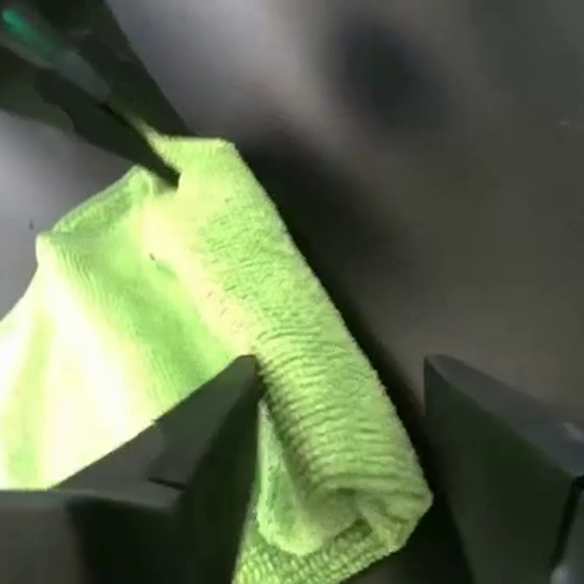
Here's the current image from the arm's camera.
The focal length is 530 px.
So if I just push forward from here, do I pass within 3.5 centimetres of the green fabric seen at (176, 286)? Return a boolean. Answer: False
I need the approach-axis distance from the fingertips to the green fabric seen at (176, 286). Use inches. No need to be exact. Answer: 2
